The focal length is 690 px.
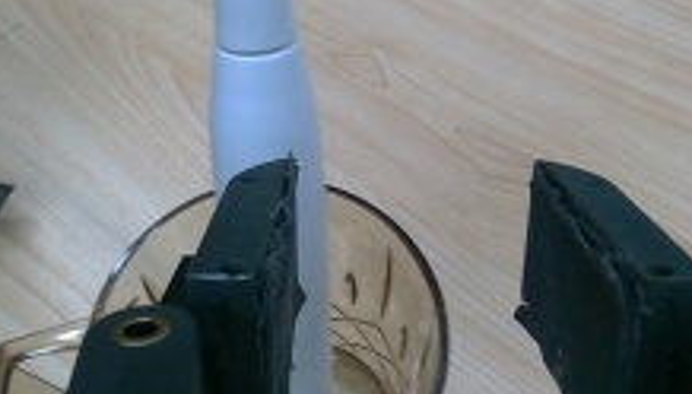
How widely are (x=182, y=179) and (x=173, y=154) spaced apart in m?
0.014

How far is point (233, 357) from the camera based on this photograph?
7.5 cm

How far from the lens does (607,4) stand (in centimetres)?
33.6

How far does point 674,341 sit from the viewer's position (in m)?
0.071

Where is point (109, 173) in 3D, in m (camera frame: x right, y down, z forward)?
(-0.099, -0.010, 0.290)

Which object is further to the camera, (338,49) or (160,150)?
(338,49)

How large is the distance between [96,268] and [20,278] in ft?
0.095

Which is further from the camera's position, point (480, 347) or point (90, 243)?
point (90, 243)

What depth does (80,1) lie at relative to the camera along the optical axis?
0.343 metres

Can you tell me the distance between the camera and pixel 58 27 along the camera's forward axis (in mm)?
334

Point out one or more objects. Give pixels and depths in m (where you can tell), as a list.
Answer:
- white toothbrush [255, 30]: 0.123 m
- amber glass mug [382, 316]

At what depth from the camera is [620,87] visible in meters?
0.309

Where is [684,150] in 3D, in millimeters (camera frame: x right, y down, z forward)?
(144, -20, 291)

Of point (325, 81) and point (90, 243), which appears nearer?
point (90, 243)

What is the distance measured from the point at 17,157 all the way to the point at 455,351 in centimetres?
19.9

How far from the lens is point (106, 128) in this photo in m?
0.302

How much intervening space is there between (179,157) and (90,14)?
102 mm

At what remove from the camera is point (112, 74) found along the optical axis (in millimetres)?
317
